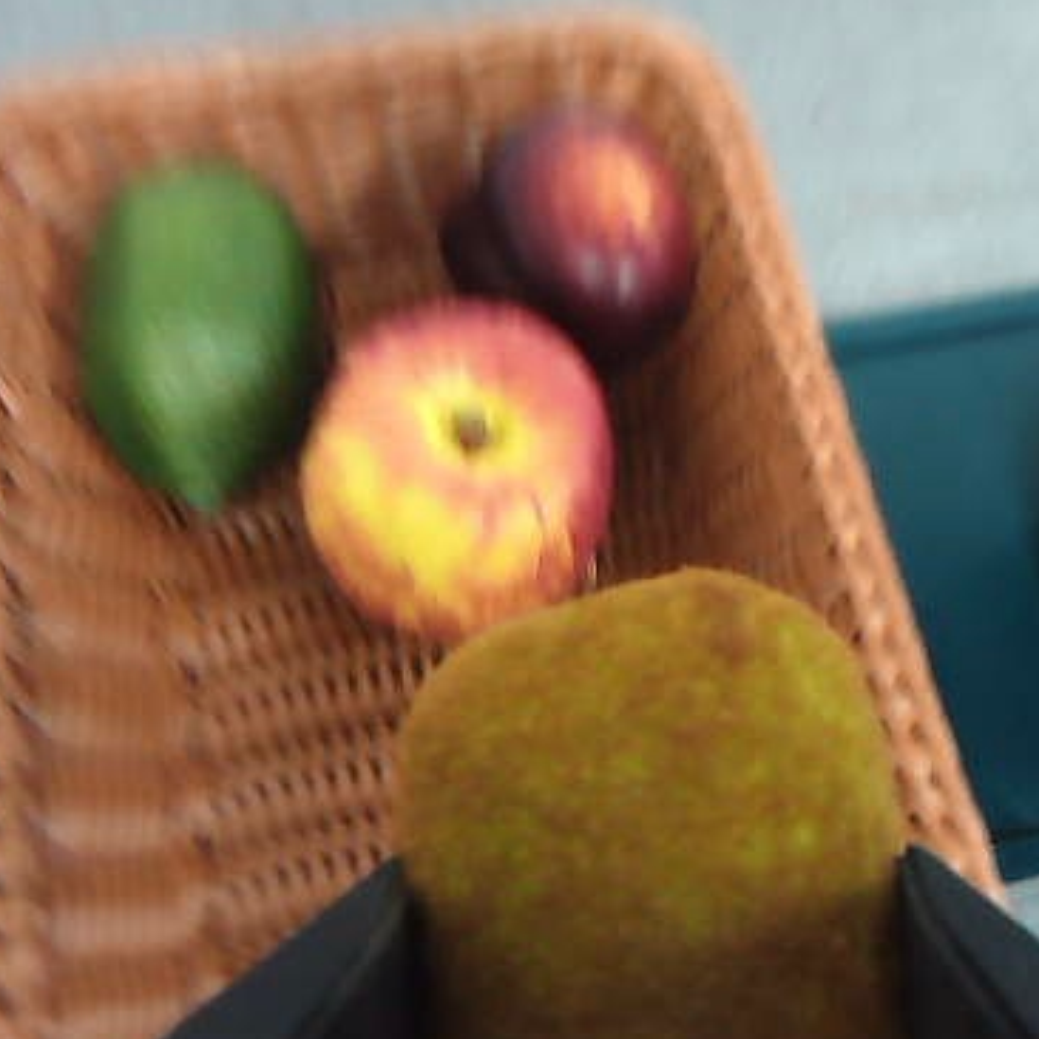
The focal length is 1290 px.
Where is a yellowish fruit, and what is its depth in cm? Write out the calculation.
Pixel: (654, 892)
Edges: (424, 914), (887, 914)
Size in pixels = 887 - 424 = 463 px
Physical size ~ 4.1 cm
Distance = focal length * physical size / size in pixels = 1290 * 4.1 / 463 = 11.4 cm
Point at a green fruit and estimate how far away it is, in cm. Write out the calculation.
Pixel: (197, 322)
Edges: (202, 160), (202, 509)
Size in pixels = 509 - 160 = 349 px
Physical size ~ 8.1 cm
Distance = focal length * physical size / size in pixels = 1290 * 8.1 / 349 = 29.9 cm
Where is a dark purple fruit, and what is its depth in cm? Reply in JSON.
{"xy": [586, 220], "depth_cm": 29.6}
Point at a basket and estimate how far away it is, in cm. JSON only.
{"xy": [49, 750], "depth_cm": 26.4}
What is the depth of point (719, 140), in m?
0.32
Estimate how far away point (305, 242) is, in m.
0.31
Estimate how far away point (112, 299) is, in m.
0.29
